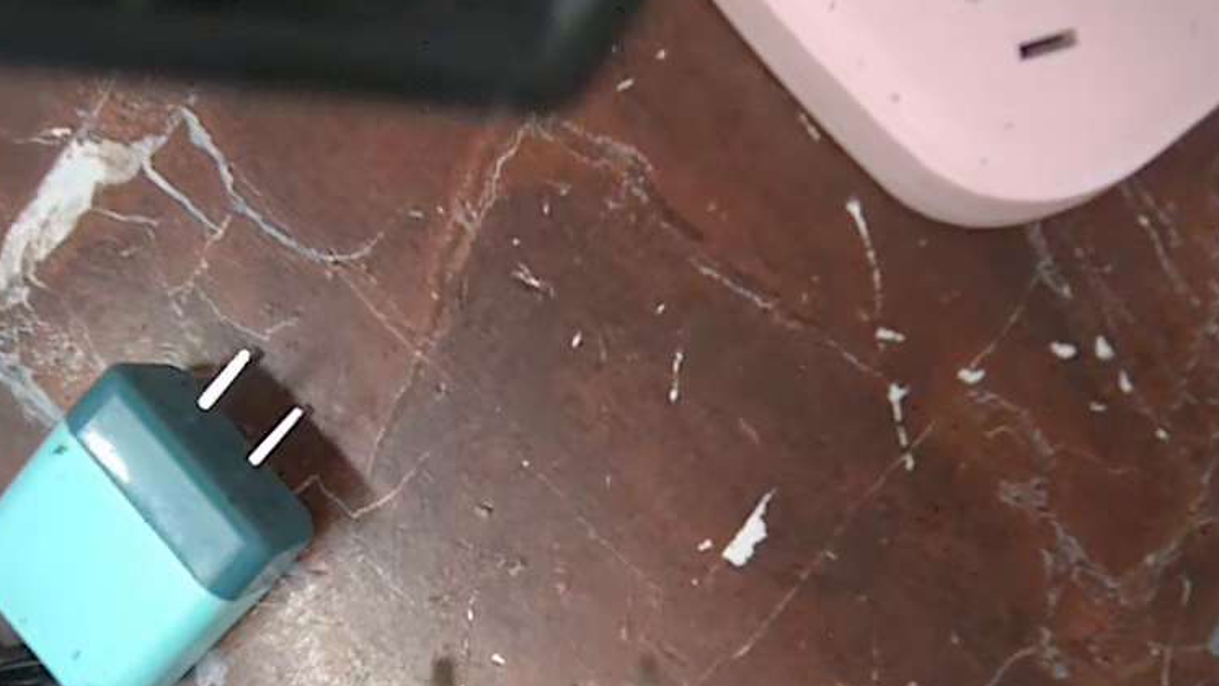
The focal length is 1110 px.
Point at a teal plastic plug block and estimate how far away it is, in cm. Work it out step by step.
Location: (141, 534)
Endpoints: (28, 646), (236, 429)
Apparent size = sqrt((236 - 28)^2 + (646 - 429)^2) = 301 px
Actual size: about 4.9 cm
Distance = focal length * actual size / apparent size = 1110 * 4.9 / 301 = 18.1 cm
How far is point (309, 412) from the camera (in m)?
0.205
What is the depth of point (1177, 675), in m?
0.182
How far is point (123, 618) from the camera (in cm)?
18.5
